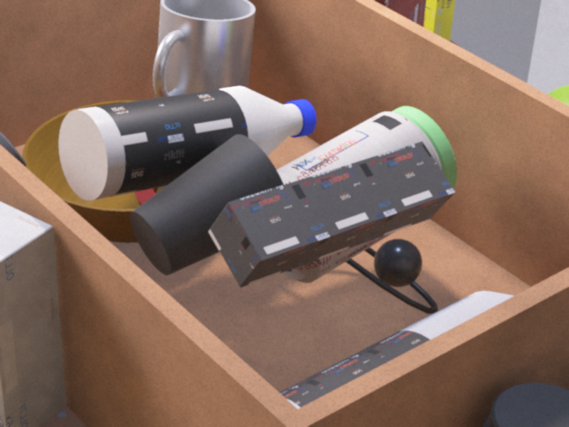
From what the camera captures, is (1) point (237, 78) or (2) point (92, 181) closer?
(2) point (92, 181)

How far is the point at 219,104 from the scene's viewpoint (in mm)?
979

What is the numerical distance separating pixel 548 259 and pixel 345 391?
38.8 cm

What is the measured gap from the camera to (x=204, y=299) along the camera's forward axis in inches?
41.24

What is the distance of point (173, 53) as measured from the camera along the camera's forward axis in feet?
3.690

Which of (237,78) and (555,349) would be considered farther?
(237,78)

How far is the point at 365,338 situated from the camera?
3.335 feet

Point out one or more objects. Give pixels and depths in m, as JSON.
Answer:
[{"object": "cup", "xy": [200, 203], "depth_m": 0.903}, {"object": "bottle", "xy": [168, 136], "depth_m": 0.940}]

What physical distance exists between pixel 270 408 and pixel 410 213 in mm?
266

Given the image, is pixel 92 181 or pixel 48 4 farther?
pixel 48 4

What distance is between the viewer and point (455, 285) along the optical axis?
1.079 m

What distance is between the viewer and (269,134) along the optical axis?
1.000 meters

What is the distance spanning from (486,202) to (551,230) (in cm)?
7.2

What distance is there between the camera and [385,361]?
0.861 metres

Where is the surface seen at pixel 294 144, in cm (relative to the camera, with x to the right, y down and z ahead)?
(0.9, -6.7, 125.4)

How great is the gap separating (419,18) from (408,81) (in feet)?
0.809

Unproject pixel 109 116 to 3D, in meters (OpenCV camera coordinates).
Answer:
(-0.125, -0.070, 0.922)

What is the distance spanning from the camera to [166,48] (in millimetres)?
1092
